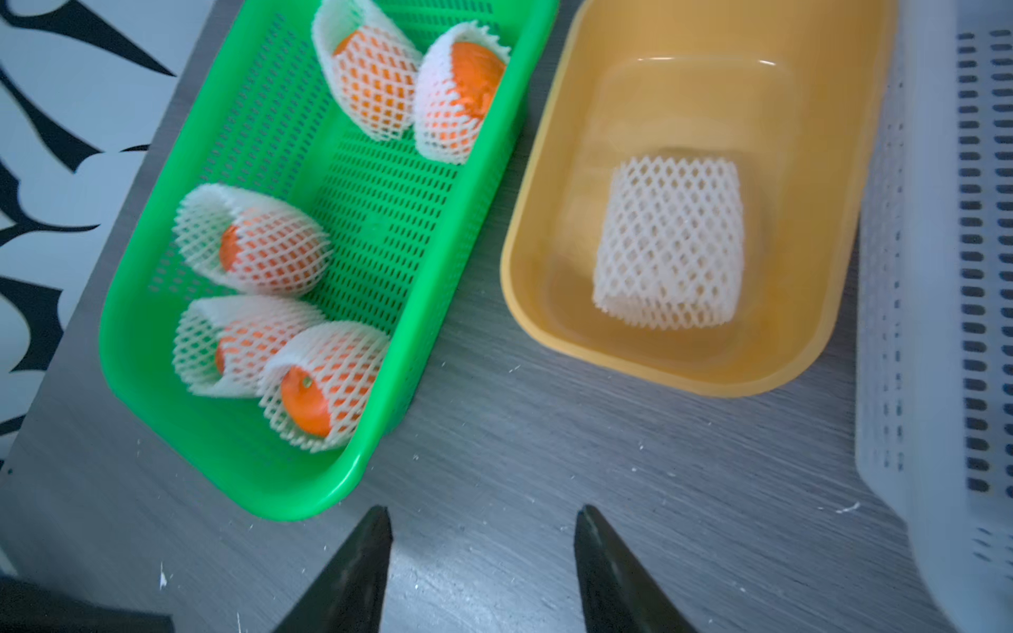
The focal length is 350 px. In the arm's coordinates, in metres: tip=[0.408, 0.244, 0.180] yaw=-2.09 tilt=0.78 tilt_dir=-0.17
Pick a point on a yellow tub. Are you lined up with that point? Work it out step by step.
Yellow tub: at (526, 218)
Going straight down, the gripper lands at: (565, 461)
Offset right in the image ~ -0.010 m
Offset up in the image ~ 0.141 m
Image right, in the arm's axes = (cos(yaw), sin(yaw)) = (cos(-2.09), sin(-2.09)) = (-0.496, -0.868)
Image up, in the arm's axes = (-sin(yaw), cos(yaw)) = (0.868, -0.496)
Move = offset right * image right + offset up * image up = -0.010 * (-0.496, -0.868) + 0.141 * (0.868, -0.496) = (0.127, -0.061) m
Target = tip + move = (0.408, 0.244) + (0.127, -0.061) = (0.535, 0.183) m
Length of the move = sqrt(0.127**2 + (-0.061)**2) = 0.141 m
Lined up (within 0.02 m)? 0.141 >= 0.02, so no
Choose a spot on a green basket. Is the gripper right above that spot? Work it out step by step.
Green basket: at (111, 339)
Going straight down, the gripper lands at: (565, 461)
Offset right in the image ~ -0.327 m
Offset up in the image ~ 0.078 m
Image right, in the arm's axes = (cos(yaw), sin(yaw)) = (cos(-2.09), sin(-2.09)) = (-0.496, -0.868)
Image up, in the arm's axes = (-sin(yaw), cos(yaw)) = (0.868, -0.496)
Move = offset right * image right + offset up * image up = -0.327 * (-0.496, -0.868) + 0.078 * (0.868, -0.496) = (0.230, 0.245) m
Target = tip + move = (0.408, 0.244) + (0.230, 0.245) = (0.638, 0.489) m
Length of the move = sqrt(0.230**2 + 0.245**2) = 0.336 m
Lined up (within 0.02 m)? 0.336 >= 0.02, so no
